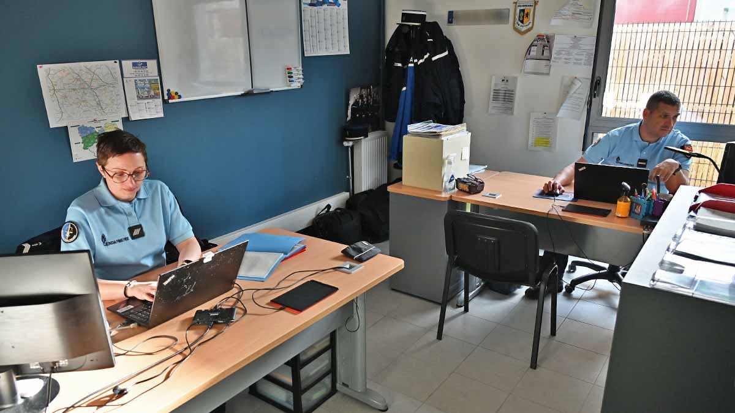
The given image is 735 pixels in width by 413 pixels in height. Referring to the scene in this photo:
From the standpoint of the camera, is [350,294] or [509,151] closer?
[350,294]

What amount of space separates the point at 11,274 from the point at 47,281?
8 centimetres

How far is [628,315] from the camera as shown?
4.48 feet

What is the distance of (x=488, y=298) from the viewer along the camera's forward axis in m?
3.59

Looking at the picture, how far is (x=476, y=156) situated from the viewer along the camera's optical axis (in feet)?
16.2

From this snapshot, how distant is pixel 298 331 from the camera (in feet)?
5.84

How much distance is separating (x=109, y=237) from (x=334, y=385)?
1.26m

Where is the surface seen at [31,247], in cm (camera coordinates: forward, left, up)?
(229, 148, -18)

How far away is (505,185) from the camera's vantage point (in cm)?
347

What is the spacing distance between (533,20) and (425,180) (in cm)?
194

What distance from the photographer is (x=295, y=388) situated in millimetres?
2355

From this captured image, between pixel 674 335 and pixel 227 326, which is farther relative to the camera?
pixel 227 326

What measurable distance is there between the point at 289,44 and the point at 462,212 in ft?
7.47

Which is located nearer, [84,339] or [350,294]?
[84,339]

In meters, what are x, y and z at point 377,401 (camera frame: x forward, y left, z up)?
(2.50, -0.05, -0.93)

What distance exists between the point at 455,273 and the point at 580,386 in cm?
110

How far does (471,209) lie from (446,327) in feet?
2.65

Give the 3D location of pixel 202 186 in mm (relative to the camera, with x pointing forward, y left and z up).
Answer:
(3758, 1193, 146)

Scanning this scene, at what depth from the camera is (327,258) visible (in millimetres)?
2324

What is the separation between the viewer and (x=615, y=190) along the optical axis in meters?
2.96

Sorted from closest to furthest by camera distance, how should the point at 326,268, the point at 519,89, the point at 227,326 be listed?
the point at 227,326
the point at 326,268
the point at 519,89

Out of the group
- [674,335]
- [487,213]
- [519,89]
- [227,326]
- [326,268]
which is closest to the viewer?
[674,335]

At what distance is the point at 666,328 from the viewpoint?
52.2 inches
